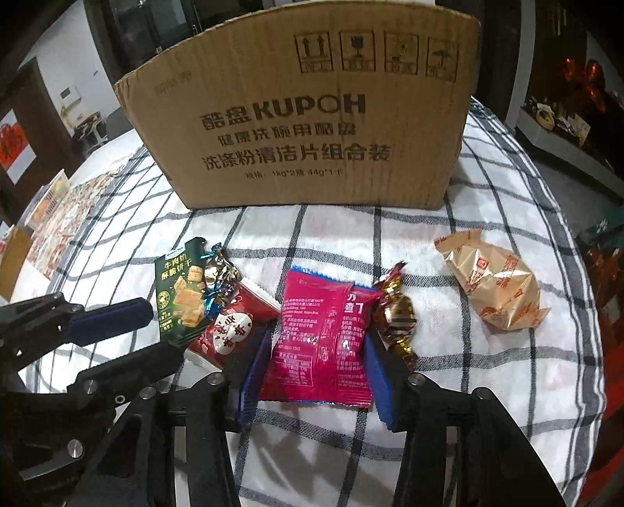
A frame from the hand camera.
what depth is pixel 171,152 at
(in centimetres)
Its depth is about 14.6 cm.

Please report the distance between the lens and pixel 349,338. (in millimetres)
It's about 105 mm away.

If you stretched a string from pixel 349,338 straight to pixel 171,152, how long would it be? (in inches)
Straight line: 7.1 in.

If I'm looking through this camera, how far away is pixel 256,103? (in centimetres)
11.3 cm, roughly.

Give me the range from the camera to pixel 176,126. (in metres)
0.124 m or so.

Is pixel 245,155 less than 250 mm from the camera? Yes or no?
Yes.

